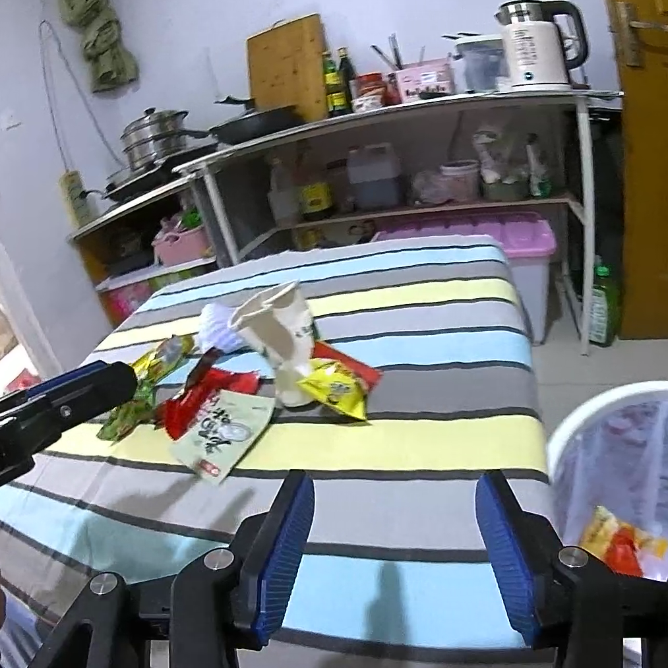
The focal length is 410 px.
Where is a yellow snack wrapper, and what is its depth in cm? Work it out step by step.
Location: (330, 380)
Edges: (310, 371), (365, 402)
Apparent size = sqrt((365 - 310)^2 + (402 - 371)^2) = 63 px
Real size ≈ 4.3 cm
Depth = focal length * real size / apparent size = 410 * 4.3 / 63 = 28.0 cm
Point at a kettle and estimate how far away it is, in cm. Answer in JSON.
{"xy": [535, 47], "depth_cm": 61.0}
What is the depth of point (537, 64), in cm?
63.3
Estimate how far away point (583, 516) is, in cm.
33.0
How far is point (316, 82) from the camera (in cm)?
104.3
